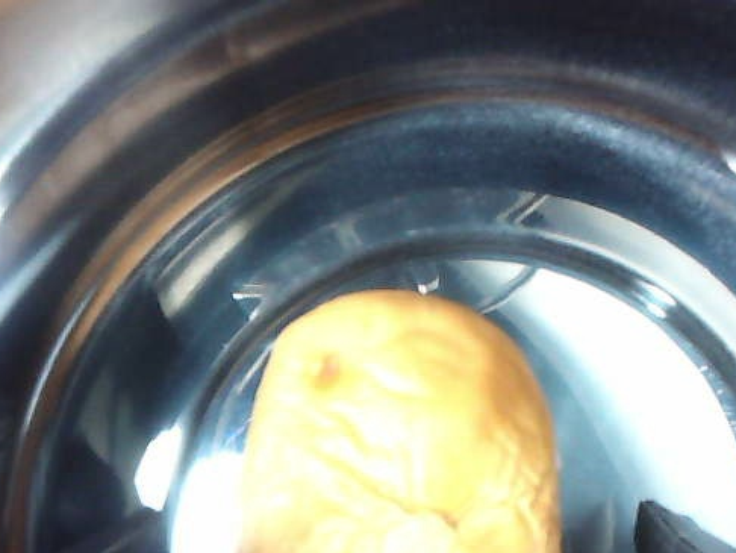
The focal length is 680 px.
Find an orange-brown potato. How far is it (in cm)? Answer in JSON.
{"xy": [389, 440], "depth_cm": 9.0}
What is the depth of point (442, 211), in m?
0.147
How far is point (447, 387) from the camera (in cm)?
9.3
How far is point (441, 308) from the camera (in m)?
0.101
